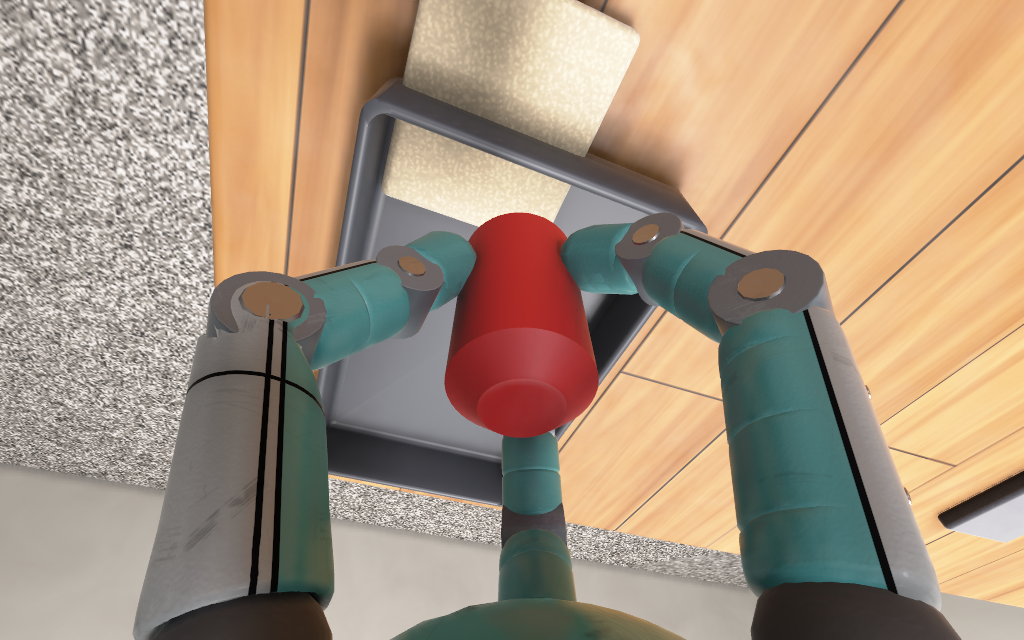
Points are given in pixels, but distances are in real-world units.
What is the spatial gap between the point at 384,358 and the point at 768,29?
31.0 cm

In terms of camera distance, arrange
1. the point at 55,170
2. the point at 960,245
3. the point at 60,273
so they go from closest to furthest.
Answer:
the point at 960,245 → the point at 55,170 → the point at 60,273

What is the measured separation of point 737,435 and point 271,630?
0.06 m

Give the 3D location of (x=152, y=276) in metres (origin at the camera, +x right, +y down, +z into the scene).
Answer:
(-1.005, -0.122, 1.251)

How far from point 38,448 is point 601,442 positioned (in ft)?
7.79

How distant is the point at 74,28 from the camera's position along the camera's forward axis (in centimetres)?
88.4

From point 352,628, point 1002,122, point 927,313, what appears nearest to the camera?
point 1002,122

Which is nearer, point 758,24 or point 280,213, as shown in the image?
point 758,24

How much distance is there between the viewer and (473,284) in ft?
0.38

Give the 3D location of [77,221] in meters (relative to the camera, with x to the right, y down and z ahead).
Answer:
(-1.111, -0.252, 1.144)

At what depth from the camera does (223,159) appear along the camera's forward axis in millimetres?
255

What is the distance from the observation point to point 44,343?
140.4cm

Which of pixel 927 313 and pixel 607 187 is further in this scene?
pixel 927 313

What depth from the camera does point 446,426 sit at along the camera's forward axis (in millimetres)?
400

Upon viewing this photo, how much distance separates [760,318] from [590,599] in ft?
8.66

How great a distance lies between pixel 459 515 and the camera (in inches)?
82.68

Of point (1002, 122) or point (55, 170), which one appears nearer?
point (1002, 122)

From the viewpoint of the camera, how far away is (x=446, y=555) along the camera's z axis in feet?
7.11

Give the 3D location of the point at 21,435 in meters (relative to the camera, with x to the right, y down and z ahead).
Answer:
(-1.858, 0.438, 1.694)

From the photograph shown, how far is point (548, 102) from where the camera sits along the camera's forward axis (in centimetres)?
22.0

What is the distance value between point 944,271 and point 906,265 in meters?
0.03

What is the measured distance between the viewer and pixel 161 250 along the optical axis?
1.20 meters

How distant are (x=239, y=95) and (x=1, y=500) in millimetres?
2482
